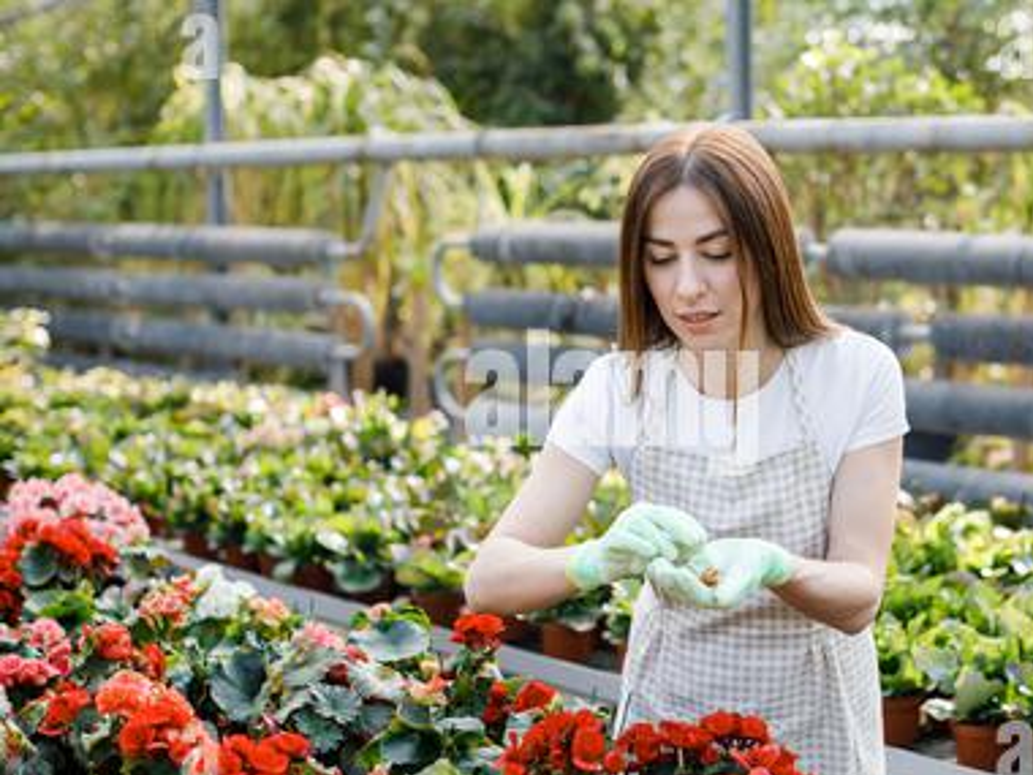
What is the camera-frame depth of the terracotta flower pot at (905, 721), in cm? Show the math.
Edges: (902, 695), (902, 747)
Physical span across the line of sight ~ 7.6 cm
Apparent span = 747 - 695 = 52 px
Focal length ~ 1970 px
Distance from the camera = focal length * physical span / apparent span = 1970 * 7.6 / 52 = 287.9 cm
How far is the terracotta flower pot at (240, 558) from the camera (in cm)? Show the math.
Edges: (221, 551), (259, 563)
Physical span across the line of sight ~ 8.7 cm
Apparent span = sqrt((259 - 221)**2 + (563 - 551)**2) = 40 px
Distance from the camera = focal length * physical span / apparent span = 1970 * 8.7 / 40 = 428.5 cm
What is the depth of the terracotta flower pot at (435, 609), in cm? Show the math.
Edges: (412, 600), (463, 600)
Physical span across the line of sight ~ 9.4 cm
Apparent span = 463 - 412 = 51 px
Distance from the camera = focal length * physical span / apparent span = 1970 * 9.4 / 51 = 363.1 cm
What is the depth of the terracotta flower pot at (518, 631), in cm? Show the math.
Edges: (503, 631), (538, 631)
Physical span across the line of sight ~ 6.2 cm
Apparent span = 538 - 503 = 35 px
Distance from the camera = focal length * physical span / apparent span = 1970 * 6.2 / 35 = 349.0 cm
